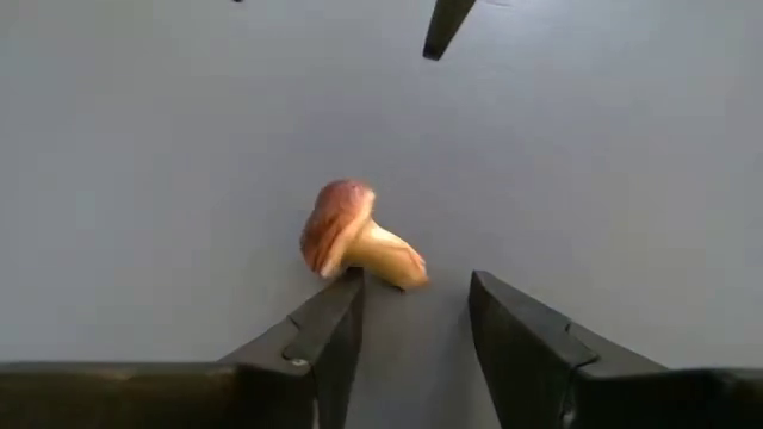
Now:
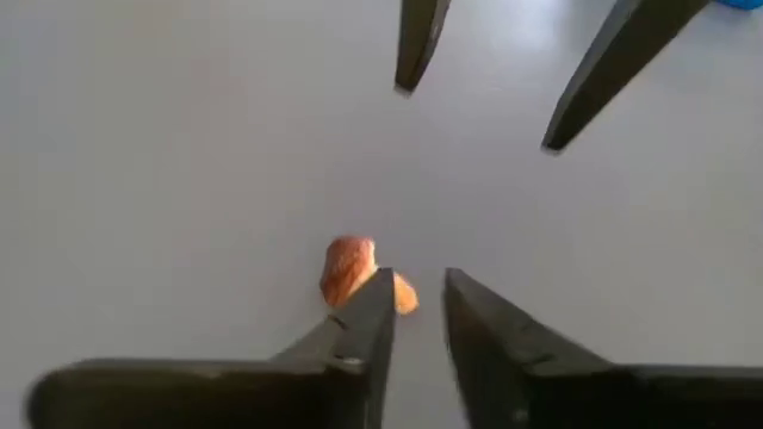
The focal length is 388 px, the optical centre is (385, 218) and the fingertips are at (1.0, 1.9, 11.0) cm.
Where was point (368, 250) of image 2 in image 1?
[362, 200]
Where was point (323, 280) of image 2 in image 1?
[303, 237]
